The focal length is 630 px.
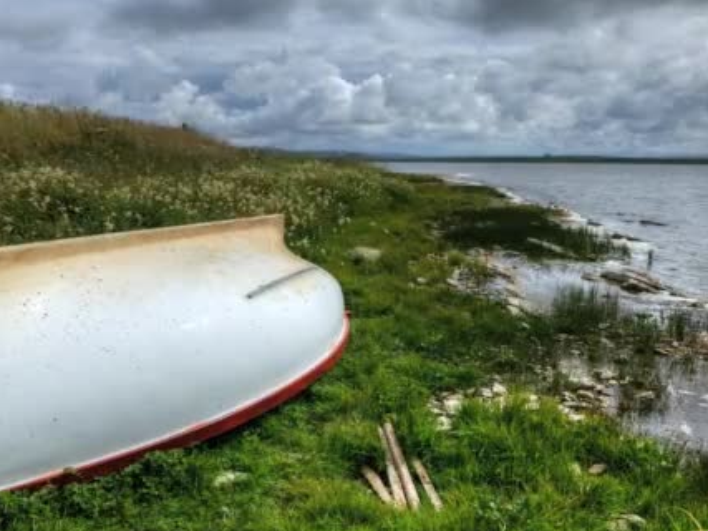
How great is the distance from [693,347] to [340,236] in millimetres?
7443

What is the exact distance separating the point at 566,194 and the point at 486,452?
5283 centimetres

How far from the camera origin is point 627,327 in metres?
9.95

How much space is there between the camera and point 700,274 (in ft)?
53.9

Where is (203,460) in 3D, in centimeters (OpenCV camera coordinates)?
(-108, 139, 441)

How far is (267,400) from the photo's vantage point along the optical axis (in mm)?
5093

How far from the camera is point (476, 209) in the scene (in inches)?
1135

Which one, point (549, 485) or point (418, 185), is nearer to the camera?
point (549, 485)

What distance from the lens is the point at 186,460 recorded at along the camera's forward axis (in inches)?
168

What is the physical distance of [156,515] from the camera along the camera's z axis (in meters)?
3.87

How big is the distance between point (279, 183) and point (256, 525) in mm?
13365

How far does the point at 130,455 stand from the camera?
407 centimetres

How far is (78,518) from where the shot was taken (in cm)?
365

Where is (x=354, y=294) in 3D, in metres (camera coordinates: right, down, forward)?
(-0.01, 0.46, 9.91)

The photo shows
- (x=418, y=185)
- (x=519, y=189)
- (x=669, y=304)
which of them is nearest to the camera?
(x=669, y=304)

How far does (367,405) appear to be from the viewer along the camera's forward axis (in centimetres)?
579

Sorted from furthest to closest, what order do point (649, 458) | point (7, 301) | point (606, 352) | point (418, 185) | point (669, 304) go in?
point (418, 185), point (669, 304), point (606, 352), point (649, 458), point (7, 301)

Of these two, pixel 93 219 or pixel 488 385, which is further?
pixel 93 219

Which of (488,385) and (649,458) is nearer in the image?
(649,458)

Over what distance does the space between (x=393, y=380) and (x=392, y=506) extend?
238 centimetres

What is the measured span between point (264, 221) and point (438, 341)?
2.93 metres

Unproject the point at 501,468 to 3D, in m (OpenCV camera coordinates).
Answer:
(1.10, 1.53, 4.77)

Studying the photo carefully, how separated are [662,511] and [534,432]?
120 cm
